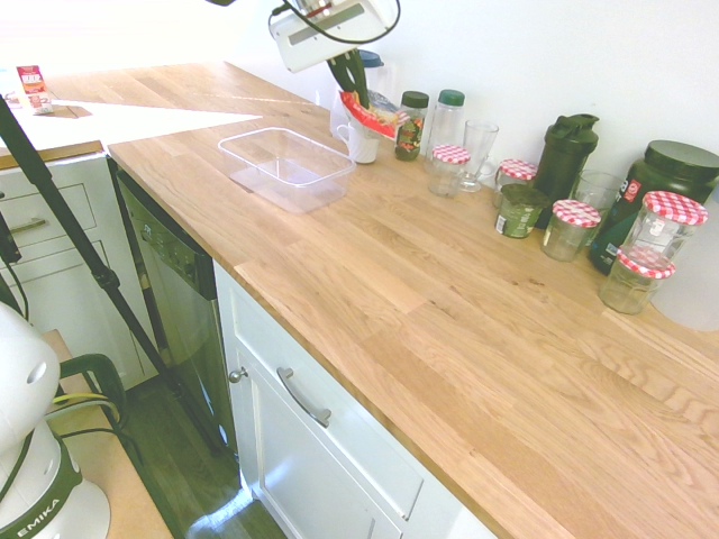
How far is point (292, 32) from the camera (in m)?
0.69
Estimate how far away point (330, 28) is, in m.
0.66
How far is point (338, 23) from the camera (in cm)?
65.5
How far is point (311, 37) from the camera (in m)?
0.68
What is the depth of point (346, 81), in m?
0.72
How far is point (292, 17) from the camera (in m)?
0.68
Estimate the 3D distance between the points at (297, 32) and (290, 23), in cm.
1.6
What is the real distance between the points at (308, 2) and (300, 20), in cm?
5.0
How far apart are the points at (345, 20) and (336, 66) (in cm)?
7.4
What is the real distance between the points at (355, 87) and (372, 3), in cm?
13.0
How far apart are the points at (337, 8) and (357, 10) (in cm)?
3.0
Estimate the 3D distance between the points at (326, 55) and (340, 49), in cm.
2.8
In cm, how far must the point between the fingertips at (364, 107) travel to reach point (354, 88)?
3.9
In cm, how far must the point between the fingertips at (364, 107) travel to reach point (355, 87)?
4.1
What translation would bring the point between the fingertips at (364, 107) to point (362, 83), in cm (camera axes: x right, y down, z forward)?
-0.4, -2.7, -3.2
